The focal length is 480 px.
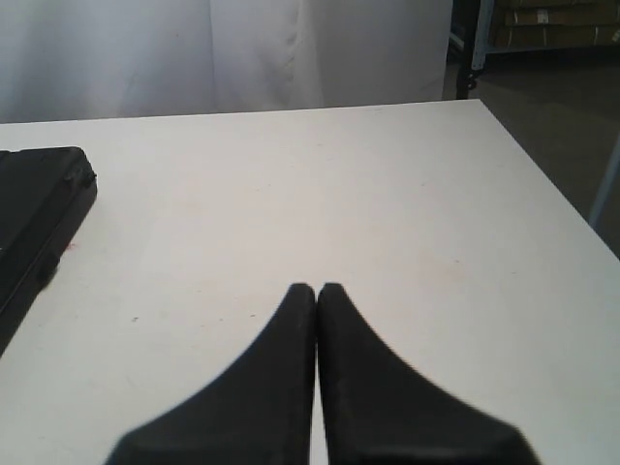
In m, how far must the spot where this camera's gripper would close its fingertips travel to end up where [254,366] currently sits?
0.044

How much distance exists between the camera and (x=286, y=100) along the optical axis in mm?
827

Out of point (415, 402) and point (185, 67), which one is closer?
point (415, 402)

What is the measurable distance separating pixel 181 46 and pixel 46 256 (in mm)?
514

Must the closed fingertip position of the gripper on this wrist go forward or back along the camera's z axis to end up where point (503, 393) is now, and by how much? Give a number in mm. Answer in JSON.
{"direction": "forward", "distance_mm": 181}

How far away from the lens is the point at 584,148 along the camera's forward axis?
203.8 cm

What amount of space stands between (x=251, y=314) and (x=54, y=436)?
14.3cm

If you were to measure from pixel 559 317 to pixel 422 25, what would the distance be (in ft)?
2.078

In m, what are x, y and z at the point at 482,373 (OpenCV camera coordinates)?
(0.113, 0.105, 0.313)

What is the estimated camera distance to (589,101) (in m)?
2.432

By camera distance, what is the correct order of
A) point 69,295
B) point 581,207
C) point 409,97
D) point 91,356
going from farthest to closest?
1. point 581,207
2. point 409,97
3. point 69,295
4. point 91,356

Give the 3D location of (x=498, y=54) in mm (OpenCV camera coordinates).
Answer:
(1135, -947, 2885)

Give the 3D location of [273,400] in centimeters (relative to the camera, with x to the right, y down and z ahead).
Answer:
(-0.5, 2.6, 6.6)

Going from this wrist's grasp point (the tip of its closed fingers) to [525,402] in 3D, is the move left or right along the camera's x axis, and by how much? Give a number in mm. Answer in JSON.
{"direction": "right", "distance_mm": 131}

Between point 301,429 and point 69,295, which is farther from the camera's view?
point 69,295

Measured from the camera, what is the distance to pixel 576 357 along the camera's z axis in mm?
320

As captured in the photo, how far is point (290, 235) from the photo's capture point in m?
0.439

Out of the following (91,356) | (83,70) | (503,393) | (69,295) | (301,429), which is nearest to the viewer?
(301,429)

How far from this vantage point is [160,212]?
478 millimetres

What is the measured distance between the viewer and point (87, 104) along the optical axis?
841 mm

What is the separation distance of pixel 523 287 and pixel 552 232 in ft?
0.278

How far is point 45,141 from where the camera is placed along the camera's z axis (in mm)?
615

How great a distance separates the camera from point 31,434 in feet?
0.949

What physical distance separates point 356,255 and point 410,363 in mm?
116

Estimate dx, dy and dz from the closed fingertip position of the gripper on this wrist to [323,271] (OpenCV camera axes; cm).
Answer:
(1.0, 1.6, 27.8)

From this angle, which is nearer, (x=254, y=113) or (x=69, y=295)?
(x=69, y=295)

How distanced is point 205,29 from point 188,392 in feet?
2.103
